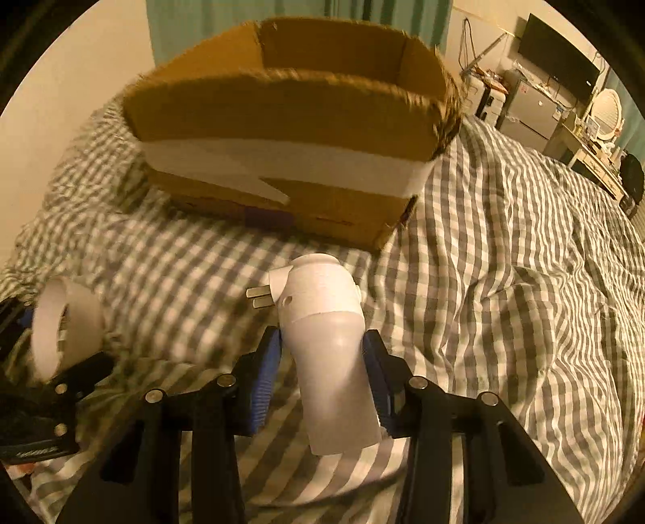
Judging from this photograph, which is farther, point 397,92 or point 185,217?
point 185,217

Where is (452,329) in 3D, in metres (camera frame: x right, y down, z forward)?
(0.103, 0.047, 0.176)

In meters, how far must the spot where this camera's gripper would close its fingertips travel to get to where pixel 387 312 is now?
0.080

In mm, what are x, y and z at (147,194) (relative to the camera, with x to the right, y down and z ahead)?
(-212, -92, 234)

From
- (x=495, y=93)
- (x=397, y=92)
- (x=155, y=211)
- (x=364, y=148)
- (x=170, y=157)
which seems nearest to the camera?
(x=397, y=92)

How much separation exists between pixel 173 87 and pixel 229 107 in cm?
4.0

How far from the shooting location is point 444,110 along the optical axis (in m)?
0.089

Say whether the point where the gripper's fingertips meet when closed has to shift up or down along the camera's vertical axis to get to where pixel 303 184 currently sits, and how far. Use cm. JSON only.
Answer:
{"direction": "up", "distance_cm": 9.1}

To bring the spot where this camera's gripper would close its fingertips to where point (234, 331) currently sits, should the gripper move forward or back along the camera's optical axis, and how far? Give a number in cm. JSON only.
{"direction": "forward", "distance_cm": 3.5}

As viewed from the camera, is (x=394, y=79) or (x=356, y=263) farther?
(x=394, y=79)

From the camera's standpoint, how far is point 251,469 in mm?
95

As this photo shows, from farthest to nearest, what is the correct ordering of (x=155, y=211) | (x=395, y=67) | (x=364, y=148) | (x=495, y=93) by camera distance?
1. (x=495, y=93)
2. (x=395, y=67)
3. (x=155, y=211)
4. (x=364, y=148)

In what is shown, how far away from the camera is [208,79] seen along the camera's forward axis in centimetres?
8.9

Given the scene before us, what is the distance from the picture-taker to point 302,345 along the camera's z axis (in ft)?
0.330

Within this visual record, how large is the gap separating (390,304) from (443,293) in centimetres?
4.4

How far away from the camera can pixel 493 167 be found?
0.763 ft

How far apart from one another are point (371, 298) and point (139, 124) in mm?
226

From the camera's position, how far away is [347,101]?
96 millimetres

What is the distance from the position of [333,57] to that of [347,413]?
401 mm

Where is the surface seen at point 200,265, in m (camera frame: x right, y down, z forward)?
(-0.101, -0.004, 0.187)

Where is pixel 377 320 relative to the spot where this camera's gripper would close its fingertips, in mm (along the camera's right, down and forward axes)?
(41, 3, 58)

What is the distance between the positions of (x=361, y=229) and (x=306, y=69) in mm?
294

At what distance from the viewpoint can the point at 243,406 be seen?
64mm

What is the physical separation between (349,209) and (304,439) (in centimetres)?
14.8

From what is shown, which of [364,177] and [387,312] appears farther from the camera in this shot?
[387,312]

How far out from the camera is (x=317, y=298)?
107 mm

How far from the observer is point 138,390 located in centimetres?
12.1
